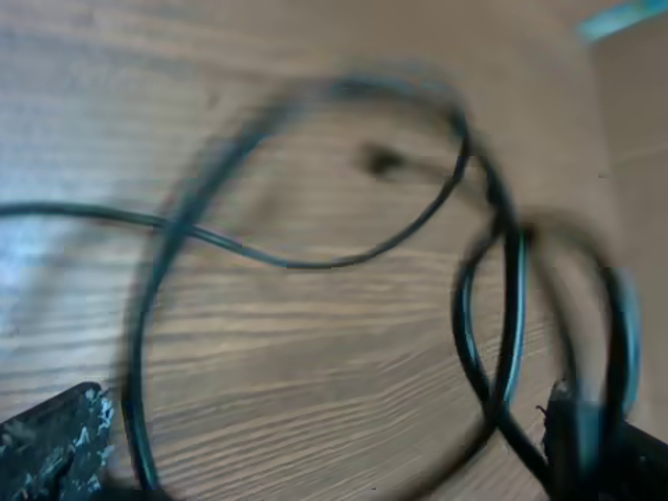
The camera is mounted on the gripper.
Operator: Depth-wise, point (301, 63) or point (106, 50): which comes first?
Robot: point (106, 50)
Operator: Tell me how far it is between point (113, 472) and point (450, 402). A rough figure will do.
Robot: approximately 24 centimeters
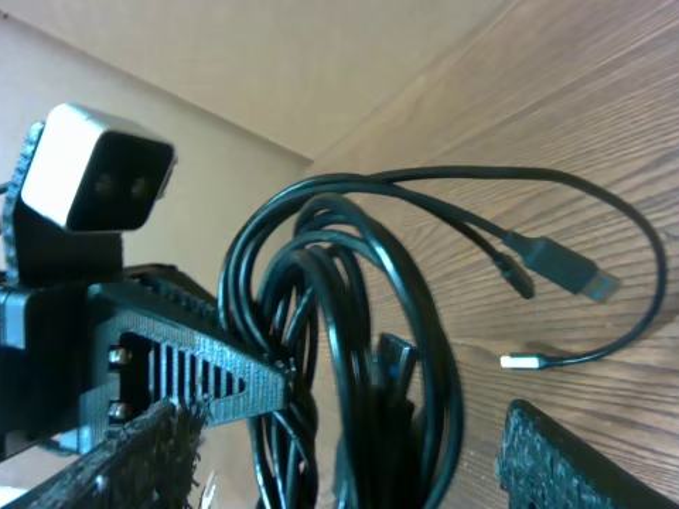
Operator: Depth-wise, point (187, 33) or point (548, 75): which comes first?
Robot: point (548, 75)
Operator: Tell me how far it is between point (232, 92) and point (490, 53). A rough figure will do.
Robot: approximately 51 centimeters
